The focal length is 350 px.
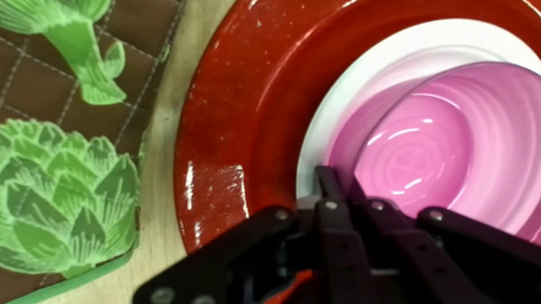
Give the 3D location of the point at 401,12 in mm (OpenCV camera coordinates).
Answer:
(63, -67, 165)

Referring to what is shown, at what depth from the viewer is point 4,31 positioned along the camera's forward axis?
0.124 m

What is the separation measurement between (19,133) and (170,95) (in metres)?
0.062

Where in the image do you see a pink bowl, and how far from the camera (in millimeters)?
[414,157], 188 millimeters

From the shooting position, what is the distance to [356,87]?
0.524ft

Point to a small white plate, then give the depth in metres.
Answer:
(451, 32), 0.161 metres

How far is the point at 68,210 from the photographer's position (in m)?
0.147

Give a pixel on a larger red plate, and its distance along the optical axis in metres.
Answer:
(220, 139), 0.160 metres

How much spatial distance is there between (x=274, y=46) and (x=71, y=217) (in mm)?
114

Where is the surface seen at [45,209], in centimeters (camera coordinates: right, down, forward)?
(-9.3, 2.4, 14.5)

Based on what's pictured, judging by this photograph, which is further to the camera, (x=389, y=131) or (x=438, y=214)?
(x=389, y=131)

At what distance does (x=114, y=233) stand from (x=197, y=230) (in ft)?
0.121

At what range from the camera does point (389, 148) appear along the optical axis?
183 mm

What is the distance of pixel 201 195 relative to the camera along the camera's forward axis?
16.5 centimetres

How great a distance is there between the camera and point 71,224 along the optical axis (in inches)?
5.91

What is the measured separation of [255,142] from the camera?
0.168 meters

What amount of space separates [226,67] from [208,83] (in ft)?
0.033

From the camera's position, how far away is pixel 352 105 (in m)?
0.163

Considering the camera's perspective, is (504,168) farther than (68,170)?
Yes
